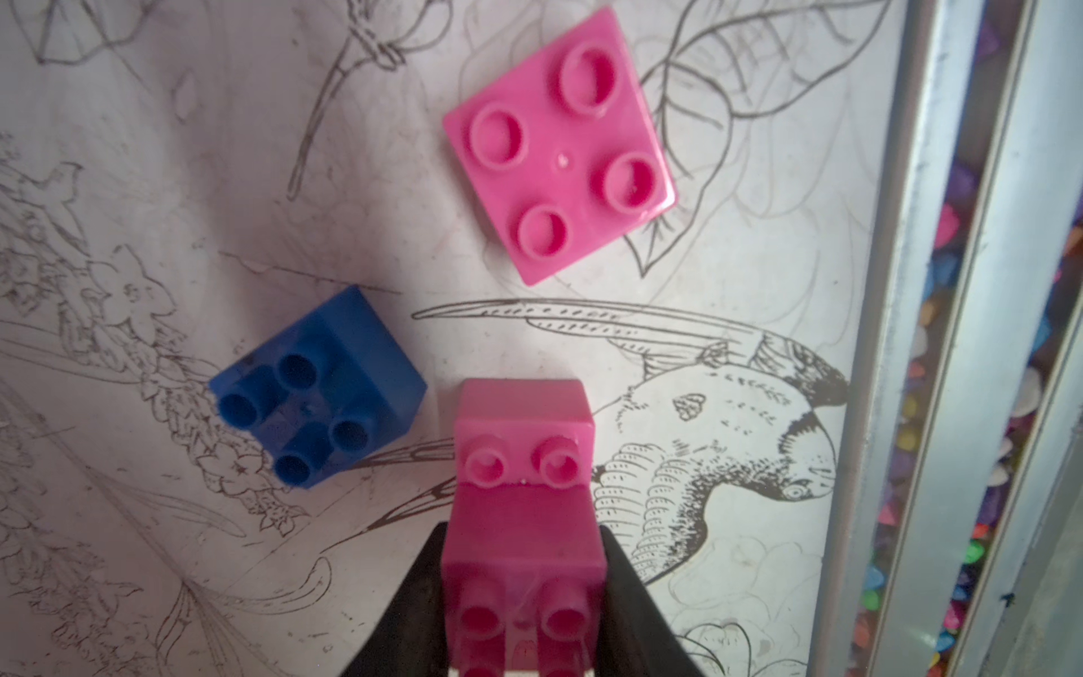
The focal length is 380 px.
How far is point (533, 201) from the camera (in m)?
0.067
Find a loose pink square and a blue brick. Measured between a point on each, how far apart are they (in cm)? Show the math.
Loose pink square: at (557, 143), depth: about 6.4 cm
Blue brick: at (318, 390), depth: about 7.9 cm
Difference across the image: about 6.3 cm
Depth difference = 7.9 - 6.4 = 1.5 cm
Distance = sqrt(difference across the image^2 + depth difference^2) = sqrt(6.3^2 + 1.5^2) = 6.5 cm
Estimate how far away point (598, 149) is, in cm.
6.4
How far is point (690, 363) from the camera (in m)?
0.100
